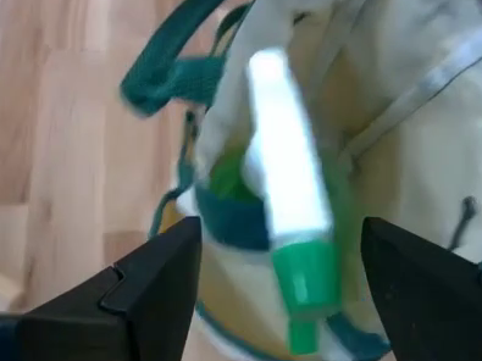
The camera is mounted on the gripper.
How distant is the green spray bottle @ (283, 214) from the gripper fingertips in mm? Roughly is fine.
14 mm.
